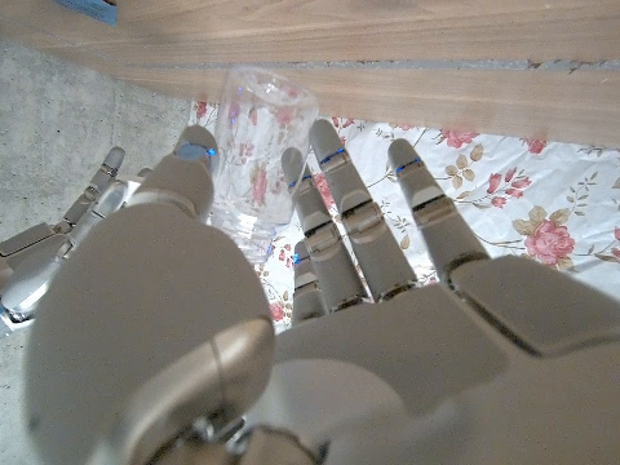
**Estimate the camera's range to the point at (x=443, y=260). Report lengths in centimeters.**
10.1 cm

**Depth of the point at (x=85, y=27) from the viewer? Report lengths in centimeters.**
36.9 cm

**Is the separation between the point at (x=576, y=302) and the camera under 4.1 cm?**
nope

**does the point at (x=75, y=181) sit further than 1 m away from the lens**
nope

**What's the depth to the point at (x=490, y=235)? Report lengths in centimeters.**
49.2 cm

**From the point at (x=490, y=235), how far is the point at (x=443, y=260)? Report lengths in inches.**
18.2 in

